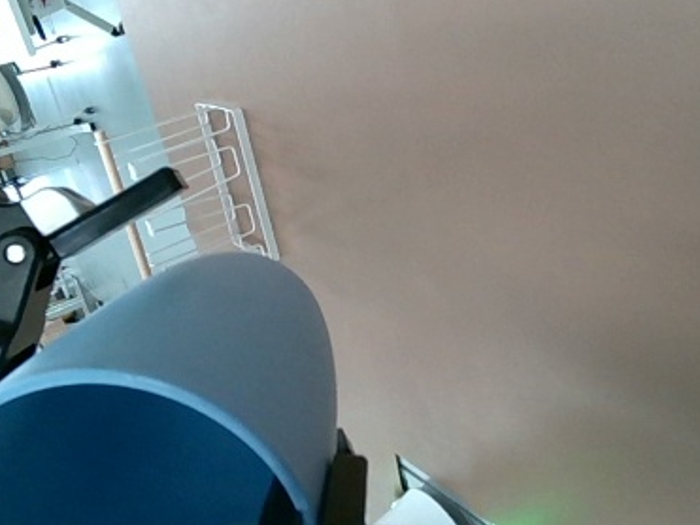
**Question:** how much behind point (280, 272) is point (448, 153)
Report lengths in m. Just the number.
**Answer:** 0.438

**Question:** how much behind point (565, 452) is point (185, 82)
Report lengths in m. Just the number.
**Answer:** 0.457

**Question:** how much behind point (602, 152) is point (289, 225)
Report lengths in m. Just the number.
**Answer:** 0.497

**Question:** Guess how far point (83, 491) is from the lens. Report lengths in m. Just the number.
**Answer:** 0.181

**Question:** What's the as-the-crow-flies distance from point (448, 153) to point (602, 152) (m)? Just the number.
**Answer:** 0.170

